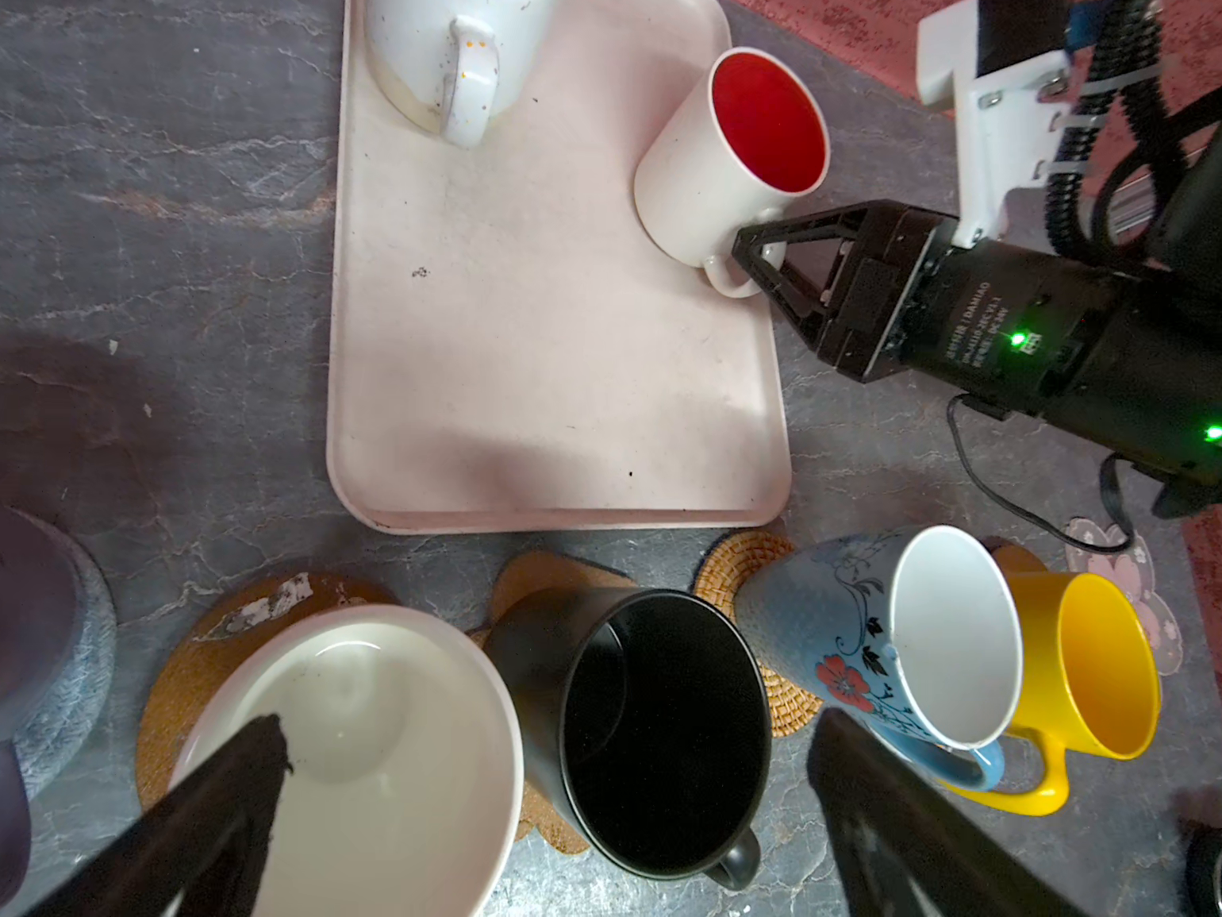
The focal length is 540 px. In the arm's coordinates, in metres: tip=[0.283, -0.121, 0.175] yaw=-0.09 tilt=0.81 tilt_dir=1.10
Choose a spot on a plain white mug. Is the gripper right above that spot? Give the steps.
Plain white mug: pixel (746, 125)
Spot straight below the gripper: (460, 690)
Offset right in the picture: about 0.173 m
Offset up in the picture: about 0.280 m
Picture right, in the arm's axes = (cos(yaw), sin(yaw)) = (cos(-0.09), sin(-0.09)) = (0.996, -0.090)
Picture up, in the arm's axes = (-sin(yaw), cos(yaw)) = (0.090, 0.996)
Move = offset right * picture right + offset up * picture up = 0.173 * (0.996, -0.090) + 0.280 * (0.090, 0.996) = (0.198, 0.263) m
Target = tip + move = (0.283, -0.121) + (0.198, 0.263) = (0.481, 0.142) m
Distance to move = sqrt(0.198^2 + 0.263^2) = 0.329 m
Lined up (within 0.02 m)? 0.329 >= 0.02, so no
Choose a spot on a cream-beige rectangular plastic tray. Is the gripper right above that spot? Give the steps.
Cream-beige rectangular plastic tray: pixel (555, 389)
Spot straight below the gripper: (460, 690)
Offset right in the picture: about 0.072 m
Offset up in the picture: about 0.128 m
Picture right, in the arm's axes = (cos(yaw), sin(yaw)) = (cos(-0.09), sin(-0.09)) = (0.996, -0.090)
Picture up, in the arm's axes = (-sin(yaw), cos(yaw)) = (0.090, 0.996)
Move = offset right * picture right + offset up * picture up = 0.072 * (0.996, -0.090) + 0.128 * (0.090, 0.996) = (0.083, 0.121) m
Target = tip + move = (0.283, -0.121) + (0.083, 0.121) = (0.366, 0.000) m
Distance to move = sqrt(0.083^2 + 0.121^2) = 0.147 m
Lined up (within 0.02 m)? 0.147 >= 0.02, so no
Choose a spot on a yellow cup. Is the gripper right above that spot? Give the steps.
Yellow cup: pixel (1063, 713)
Spot straight below the gripper: (460, 690)
Offset right in the picture: about 0.289 m
Offset up in the picture: about -0.026 m
Picture right, in the arm's axes = (cos(yaw), sin(yaw)) = (cos(-0.09), sin(-0.09)) = (0.996, -0.090)
Picture up, in the arm's axes = (-sin(yaw), cos(yaw)) = (0.090, 0.996)
Move = offset right * picture right + offset up * picture up = 0.289 * (0.996, -0.090) + (-0.026) * (0.090, 0.996) = (0.286, -0.052) m
Target = tip + move = (0.283, -0.121) + (0.286, -0.052) = (0.569, -0.173) m
Distance to move = sqrt(0.286^2 + (-0.052)^2) = 0.291 m
Lined up (within 0.02 m)? 0.291 >= 0.02, so no
